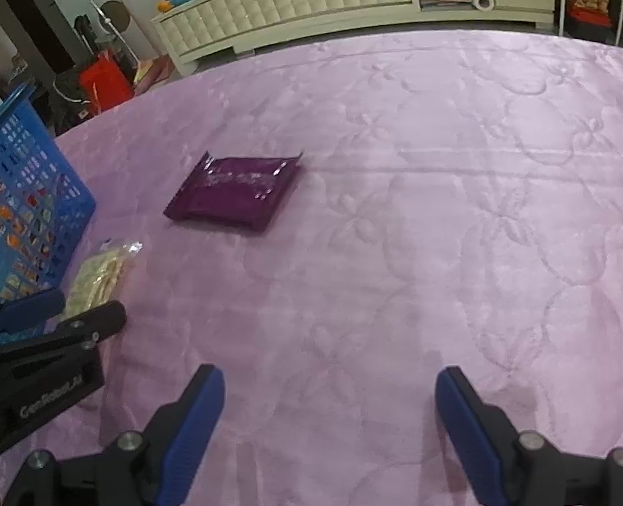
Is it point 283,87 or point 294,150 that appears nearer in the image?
point 294,150

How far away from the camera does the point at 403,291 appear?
0.15 meters

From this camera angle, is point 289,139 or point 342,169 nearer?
point 342,169

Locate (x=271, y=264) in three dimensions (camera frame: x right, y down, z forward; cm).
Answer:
(-2.0, 0.6, 17.8)

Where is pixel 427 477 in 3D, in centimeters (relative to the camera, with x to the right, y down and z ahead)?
(4.2, 8.1, 10.4)

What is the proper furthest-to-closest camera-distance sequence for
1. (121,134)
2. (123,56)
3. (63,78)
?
(123,56)
(63,78)
(121,134)

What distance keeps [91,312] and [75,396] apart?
0.06 meters

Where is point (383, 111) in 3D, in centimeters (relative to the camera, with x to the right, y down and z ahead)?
(4.8, -9.7, 22.1)

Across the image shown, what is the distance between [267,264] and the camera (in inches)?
7.04

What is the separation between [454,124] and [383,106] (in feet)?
0.17

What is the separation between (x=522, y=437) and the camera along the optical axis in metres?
0.07

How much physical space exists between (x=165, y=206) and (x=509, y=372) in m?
0.23

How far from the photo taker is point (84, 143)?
38.2cm

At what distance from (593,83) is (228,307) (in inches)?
12.18

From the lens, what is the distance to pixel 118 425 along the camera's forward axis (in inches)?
5.99

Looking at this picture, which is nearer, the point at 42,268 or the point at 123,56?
the point at 42,268

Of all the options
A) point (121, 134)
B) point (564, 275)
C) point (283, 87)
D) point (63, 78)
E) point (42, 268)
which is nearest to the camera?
point (564, 275)

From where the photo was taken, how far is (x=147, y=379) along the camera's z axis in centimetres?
16.3

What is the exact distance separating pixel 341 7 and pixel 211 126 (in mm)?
1190

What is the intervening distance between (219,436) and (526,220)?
0.17 metres

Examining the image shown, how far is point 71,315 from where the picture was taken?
0.19 meters

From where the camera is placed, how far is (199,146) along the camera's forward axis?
0.26m

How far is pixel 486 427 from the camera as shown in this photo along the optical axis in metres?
0.07
